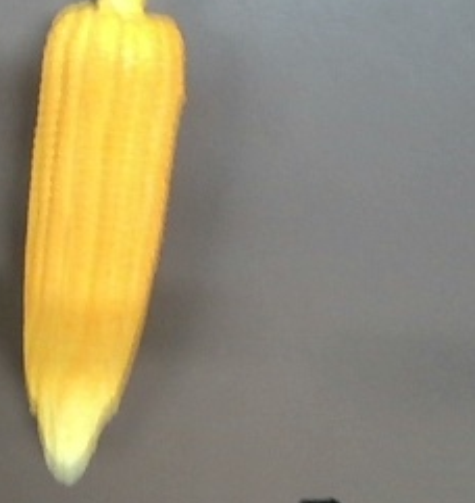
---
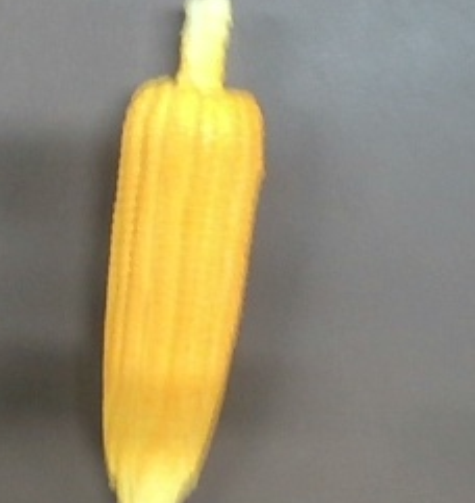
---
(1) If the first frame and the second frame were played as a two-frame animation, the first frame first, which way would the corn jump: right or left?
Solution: right
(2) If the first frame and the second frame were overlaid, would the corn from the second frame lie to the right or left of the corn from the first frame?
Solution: right
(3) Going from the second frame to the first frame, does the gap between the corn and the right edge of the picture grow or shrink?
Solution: grow
